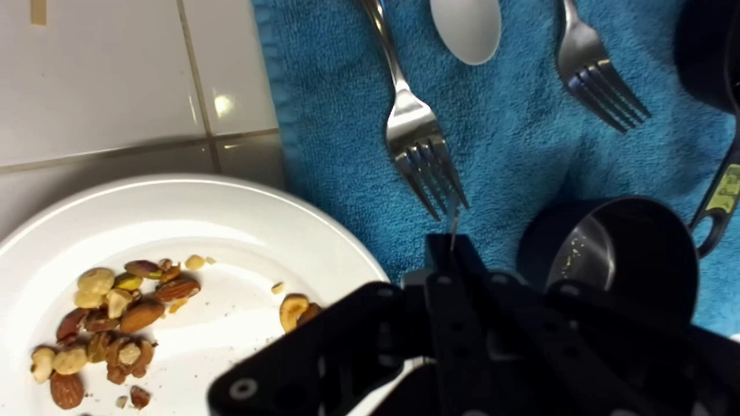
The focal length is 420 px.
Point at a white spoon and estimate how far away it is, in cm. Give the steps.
Location: (472, 29)
Endpoints: (437, 32), (501, 32)
Size in the image = 501 - 437 = 64 px
Real size ≈ 3.2 cm
Distance from the camera = focal length * real size / size in the image = 420 * 3.2 / 64 = 21.0 cm
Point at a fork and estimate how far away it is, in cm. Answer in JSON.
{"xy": [416, 129], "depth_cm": 21.9}
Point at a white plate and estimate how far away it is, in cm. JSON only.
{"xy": [191, 200], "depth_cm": 18.9}
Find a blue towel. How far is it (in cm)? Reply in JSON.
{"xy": [341, 115], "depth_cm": 20.8}
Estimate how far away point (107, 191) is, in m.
0.181
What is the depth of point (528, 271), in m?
0.222
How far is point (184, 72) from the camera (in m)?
0.198
